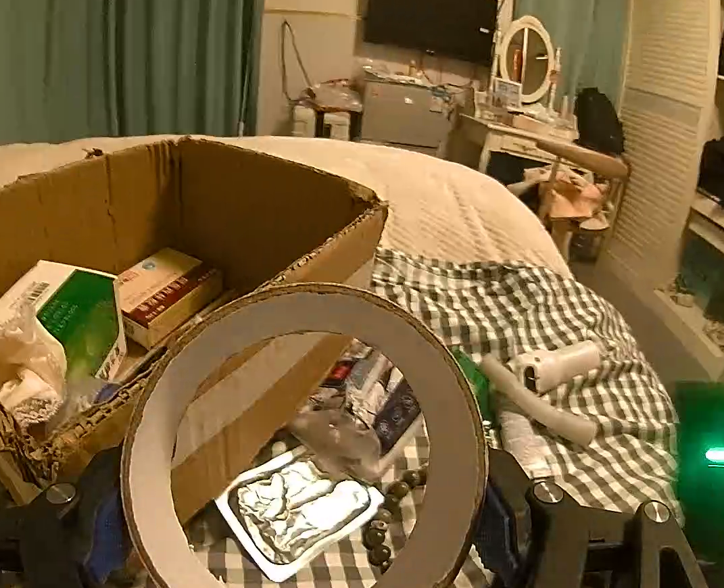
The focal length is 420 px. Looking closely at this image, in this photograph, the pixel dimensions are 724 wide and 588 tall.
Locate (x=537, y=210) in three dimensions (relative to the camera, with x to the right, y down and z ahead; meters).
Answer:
(0.762, -0.354, 1.654)

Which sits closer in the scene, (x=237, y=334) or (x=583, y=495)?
(x=237, y=334)

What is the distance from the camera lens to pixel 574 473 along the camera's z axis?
0.276 meters

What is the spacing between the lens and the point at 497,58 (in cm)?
197.0

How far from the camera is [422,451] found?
0.288 metres

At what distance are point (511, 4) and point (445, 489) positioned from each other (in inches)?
103.38

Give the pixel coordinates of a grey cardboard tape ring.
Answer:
[305, 470]

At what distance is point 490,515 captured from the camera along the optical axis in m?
0.084

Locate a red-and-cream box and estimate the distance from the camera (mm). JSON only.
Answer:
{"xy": [167, 295], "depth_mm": 329}

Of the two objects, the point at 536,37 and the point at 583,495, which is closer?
the point at 583,495

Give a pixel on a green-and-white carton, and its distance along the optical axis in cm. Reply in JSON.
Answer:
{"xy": [76, 311], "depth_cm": 22.1}

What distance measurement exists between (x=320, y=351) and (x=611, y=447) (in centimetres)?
26.9

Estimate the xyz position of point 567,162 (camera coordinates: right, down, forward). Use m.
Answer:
(0.955, -0.592, 1.676)

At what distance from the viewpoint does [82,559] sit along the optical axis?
54 mm

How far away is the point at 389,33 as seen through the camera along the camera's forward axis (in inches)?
77.11

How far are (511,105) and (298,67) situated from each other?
1.193m

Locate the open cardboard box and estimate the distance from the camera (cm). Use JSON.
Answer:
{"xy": [251, 197], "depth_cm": 34.2}

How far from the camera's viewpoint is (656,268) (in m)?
1.965

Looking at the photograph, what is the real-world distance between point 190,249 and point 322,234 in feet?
0.530

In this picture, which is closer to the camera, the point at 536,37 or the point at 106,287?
the point at 106,287

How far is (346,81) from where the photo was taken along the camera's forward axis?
2023 millimetres
